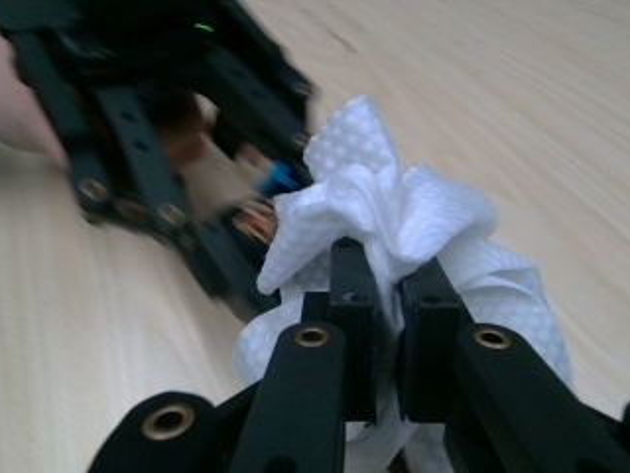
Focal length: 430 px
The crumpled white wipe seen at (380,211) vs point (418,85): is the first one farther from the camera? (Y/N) N
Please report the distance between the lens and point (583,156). That's 24 cm.
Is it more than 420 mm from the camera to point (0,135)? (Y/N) N
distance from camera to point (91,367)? 17 cm.
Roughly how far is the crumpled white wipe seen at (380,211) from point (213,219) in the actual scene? 6 cm
